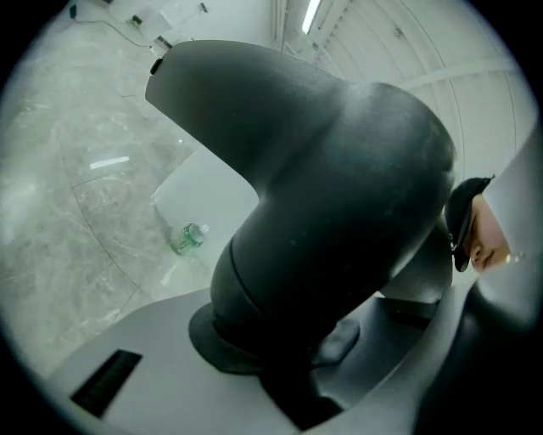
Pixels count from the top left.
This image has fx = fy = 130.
the spot at pixel (212,162) z distance from camera = 17.5in
depth to the spot at pixel (212,260) = 24.2in
the spot at pixel (212,260) distance from the spot at pixel (234,201) = 13.8in
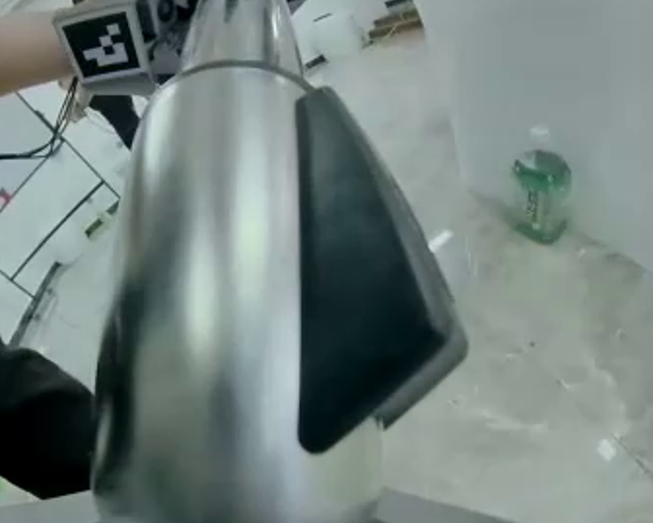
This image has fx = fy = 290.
the spot at pixel (407,440) z distance from camera = 15.8in
depth to the spot at pixel (440,245) = 26.2in
the spot at pixel (407,440) distance from the spot at pixel (403,465) = 1.5in
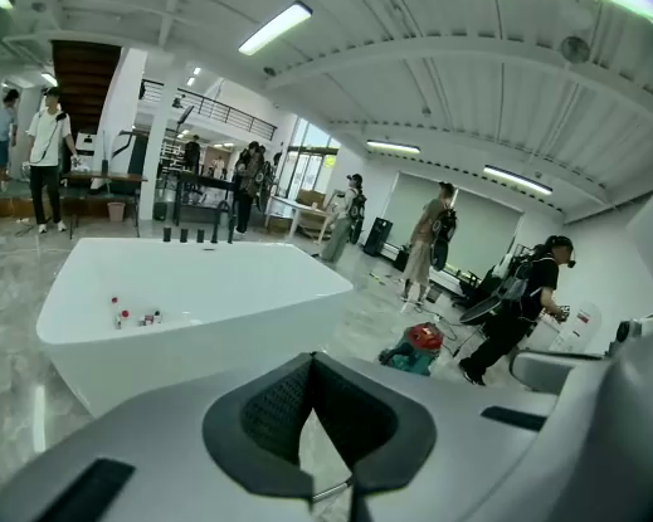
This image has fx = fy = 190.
the spot at pixel (162,214) z distance from camera = 103.3in
depth to the spot at pixel (370,302) = 99.8in
the spot at pixel (390,222) distance from the spot at pixel (370,302) = 127.2in
